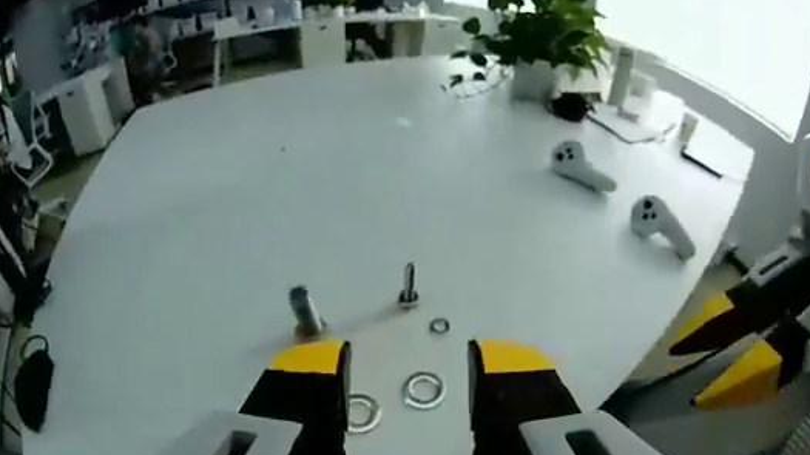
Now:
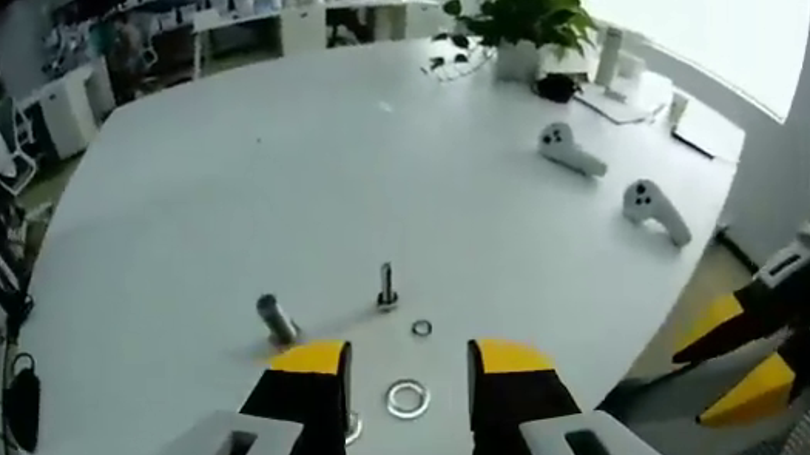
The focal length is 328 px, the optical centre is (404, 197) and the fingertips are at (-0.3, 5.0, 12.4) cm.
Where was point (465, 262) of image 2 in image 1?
[480, 268]
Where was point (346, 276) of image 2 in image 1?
[367, 276]
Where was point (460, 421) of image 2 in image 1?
[463, 419]
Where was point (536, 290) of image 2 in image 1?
[546, 296]
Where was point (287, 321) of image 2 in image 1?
[315, 314]
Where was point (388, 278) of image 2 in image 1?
[410, 277]
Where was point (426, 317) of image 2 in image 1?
[443, 316]
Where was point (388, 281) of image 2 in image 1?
[410, 280]
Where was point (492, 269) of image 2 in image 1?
[506, 274]
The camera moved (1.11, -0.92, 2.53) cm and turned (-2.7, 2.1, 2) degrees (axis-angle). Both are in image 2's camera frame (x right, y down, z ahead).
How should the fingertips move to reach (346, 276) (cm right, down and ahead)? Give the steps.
In image 1: (367, 276)
Lens distortion: too large to triangulate
Depth ≈ 32.8 cm
Right of the camera ≈ -6.0 cm
Down from the camera ≈ 8.1 cm
Offset = (right, down, depth) − fingertips = (-6.0, 8.1, 32.8) − (-0.3, 5.0, 12.4) = (-5.7, 3.1, 20.4) cm
Is that point where the fingertips would close? no
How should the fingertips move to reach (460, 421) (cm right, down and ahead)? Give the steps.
In image 1: (463, 419)
Lens distortion: too large to triangulate
Depth ≈ 21.5 cm
Right of the camera ≈ 4.5 cm
Down from the camera ≈ 17.9 cm
Offset = (right, down, depth) − fingertips = (4.5, 17.9, 21.5) − (-0.3, 5.0, 12.4) = (4.8, 12.9, 9.1) cm
Is that point where the fingertips would close? no
